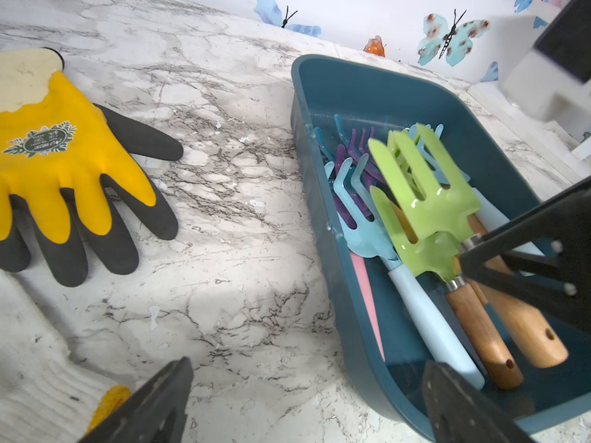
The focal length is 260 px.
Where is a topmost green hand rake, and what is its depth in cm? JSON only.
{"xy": [438, 207], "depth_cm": 21.3}
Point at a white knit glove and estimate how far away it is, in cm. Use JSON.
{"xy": [14, 399], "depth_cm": 13.5}
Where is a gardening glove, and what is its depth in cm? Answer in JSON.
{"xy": [48, 146], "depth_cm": 20.0}
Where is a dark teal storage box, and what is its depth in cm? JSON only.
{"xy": [376, 98], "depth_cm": 35.7}
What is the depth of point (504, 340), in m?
0.246
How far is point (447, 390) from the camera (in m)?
0.075
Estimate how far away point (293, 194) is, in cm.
27.7
